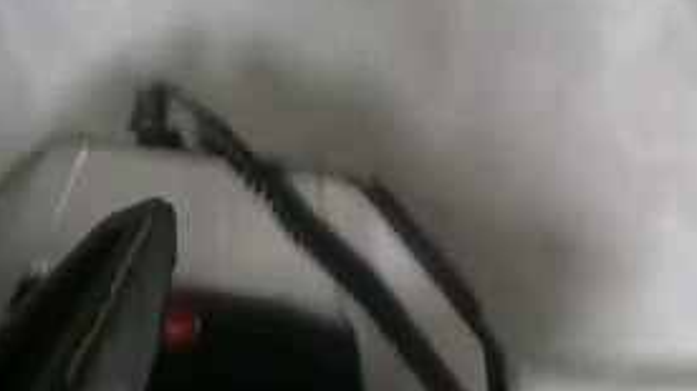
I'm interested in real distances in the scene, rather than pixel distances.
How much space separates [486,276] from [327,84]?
0.239m

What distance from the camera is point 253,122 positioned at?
83.3cm

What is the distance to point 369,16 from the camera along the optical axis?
2.629 feet

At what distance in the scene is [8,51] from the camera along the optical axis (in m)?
0.904

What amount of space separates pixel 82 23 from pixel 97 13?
0.019 m

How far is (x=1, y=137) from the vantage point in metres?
0.909

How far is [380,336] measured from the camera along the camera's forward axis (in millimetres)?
542

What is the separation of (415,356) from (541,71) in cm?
33.9

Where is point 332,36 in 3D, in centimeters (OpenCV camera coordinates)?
(-1.3, -15.2, 81.1)

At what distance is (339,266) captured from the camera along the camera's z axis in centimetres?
54.0

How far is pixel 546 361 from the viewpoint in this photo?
0.751 meters

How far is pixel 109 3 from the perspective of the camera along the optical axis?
874 millimetres

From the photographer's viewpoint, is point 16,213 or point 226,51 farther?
point 226,51

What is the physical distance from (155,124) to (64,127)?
0.997 ft

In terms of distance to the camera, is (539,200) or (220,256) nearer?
(220,256)

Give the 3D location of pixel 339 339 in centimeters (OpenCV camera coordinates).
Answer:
(-0.5, 9.5, 54.8)

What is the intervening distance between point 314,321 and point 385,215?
3.33 inches

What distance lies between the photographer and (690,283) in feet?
2.350

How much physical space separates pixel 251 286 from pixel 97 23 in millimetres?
434

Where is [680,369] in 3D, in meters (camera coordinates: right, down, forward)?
(0.302, 0.158, 0.719)
